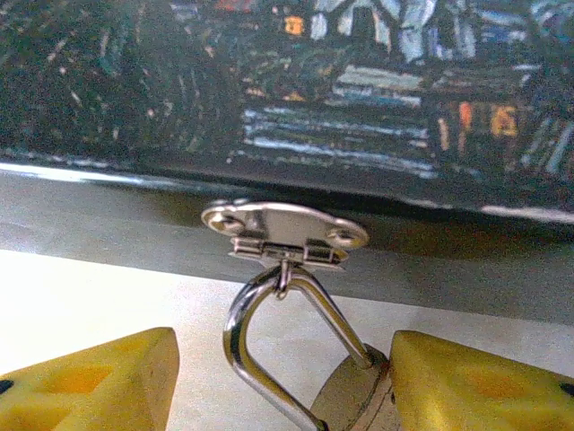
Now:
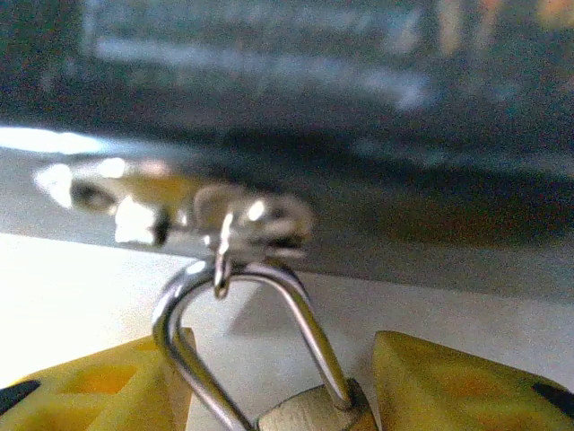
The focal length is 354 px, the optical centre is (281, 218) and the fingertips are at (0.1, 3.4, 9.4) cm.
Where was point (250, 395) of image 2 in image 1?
[299, 390]
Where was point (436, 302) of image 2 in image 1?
[449, 318]
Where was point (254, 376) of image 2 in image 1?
[297, 373]
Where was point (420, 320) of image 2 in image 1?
[435, 331]
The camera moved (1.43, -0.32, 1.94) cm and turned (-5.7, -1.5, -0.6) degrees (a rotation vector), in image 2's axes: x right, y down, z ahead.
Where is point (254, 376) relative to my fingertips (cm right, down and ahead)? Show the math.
Same point in image 1: (297, 373)
Lens distortion: small
Without the rotation = (297, 373) rotated by (5.7, 1.5, 0.6) degrees = (304, 333)
Parallax in x = 304 − 254 = 50 px
Pixels from centre = 304 − 281 = 23 px
Depth = (focal length × move right − pixels from centre × move ahead) ÷ parallax = (354 × 1.43 − 23 × 1.94) ÷ 50 = (506.22 − 44.62) ÷ 50 = 461.6 ÷ 50 = 9.2 cm
Right of the camera = (x − centre x) × depth ÷ focal length = (254 − 281) × 9.2 ÷ 354 = -0.7 cm
Down from the camera = (y − centre y) × depth ÷ focal length = (376 − 218) × 9.2 ÷ 354 = 4.1 cm
From the fingertips = (right, down, depth) − fingertips = (-0.7, 4.1, 9.2) − (0.1, 3.4, 9.4) = (-0.8, 0.7, -0.2) cm
Between the fingers? yes
